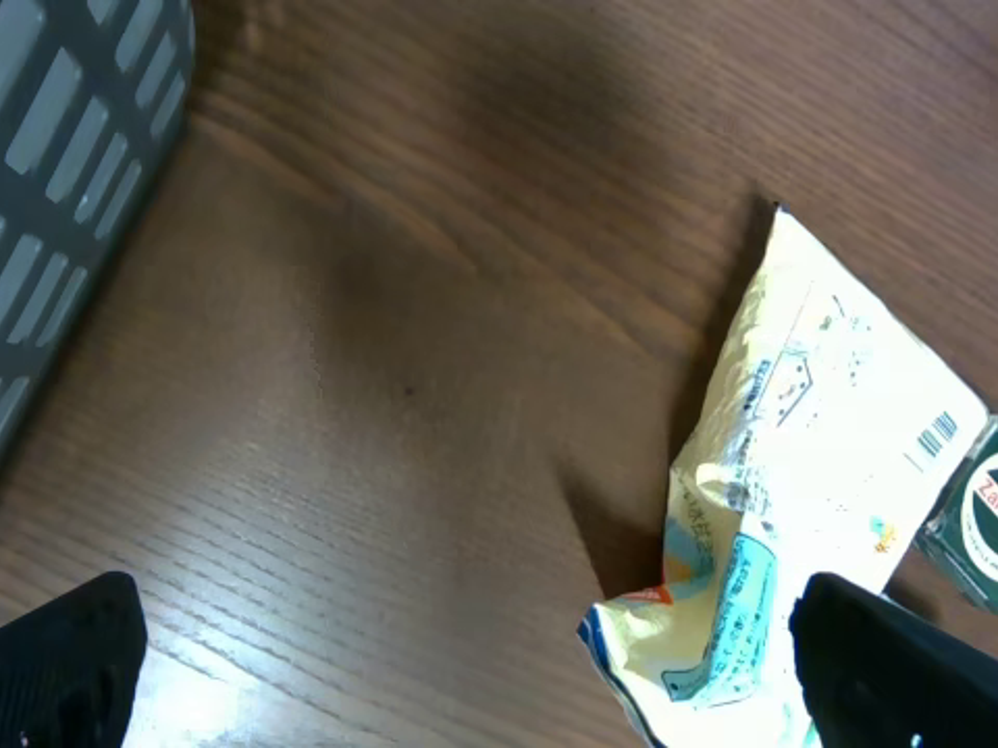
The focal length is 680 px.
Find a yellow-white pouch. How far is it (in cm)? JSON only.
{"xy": [828, 443], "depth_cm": 24.8}
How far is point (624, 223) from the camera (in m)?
0.287
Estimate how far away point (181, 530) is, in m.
0.250
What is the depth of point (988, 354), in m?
0.316
